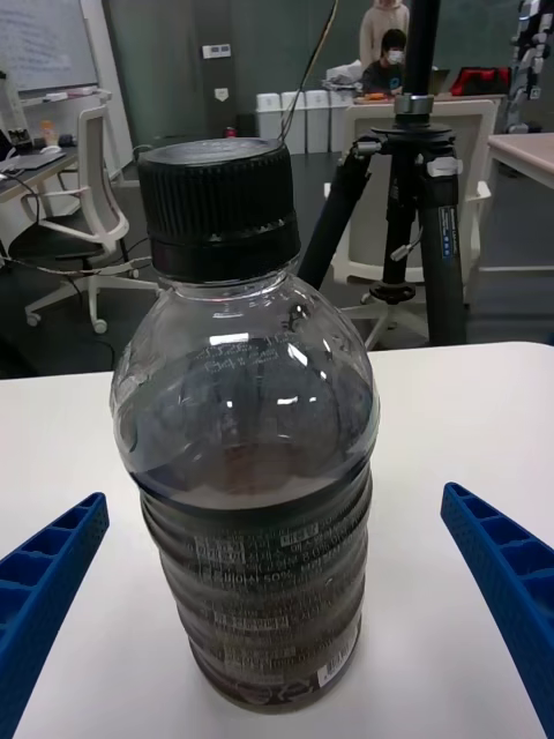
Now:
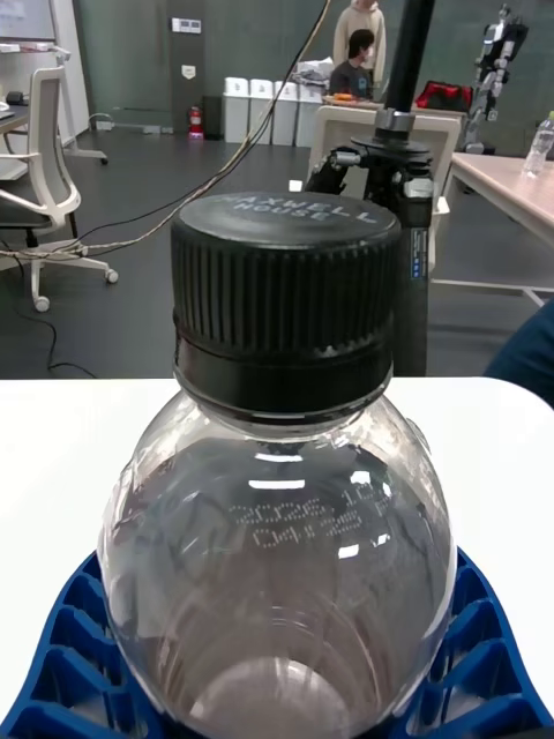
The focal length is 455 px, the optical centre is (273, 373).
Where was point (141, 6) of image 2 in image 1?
[173, 40]
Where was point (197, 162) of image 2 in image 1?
hidden
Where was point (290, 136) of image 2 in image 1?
[325, 143]
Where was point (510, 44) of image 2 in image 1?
[549, 16]
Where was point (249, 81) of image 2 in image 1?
[281, 95]
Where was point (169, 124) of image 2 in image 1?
hidden
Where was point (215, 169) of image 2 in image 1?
hidden
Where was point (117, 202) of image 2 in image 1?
hidden
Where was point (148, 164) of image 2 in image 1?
hidden
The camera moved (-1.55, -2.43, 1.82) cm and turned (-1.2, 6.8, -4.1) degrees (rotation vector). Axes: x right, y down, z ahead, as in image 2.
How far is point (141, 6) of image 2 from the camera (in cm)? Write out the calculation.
Same point in image 1: (173, 40)
Lens distortion: too large to triangulate
Estimated depth ~ 495.0 cm
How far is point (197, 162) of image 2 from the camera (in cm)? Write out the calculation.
Same point in image 1: hidden, so can't triangulate
Estimated depth ~ 469.2 cm
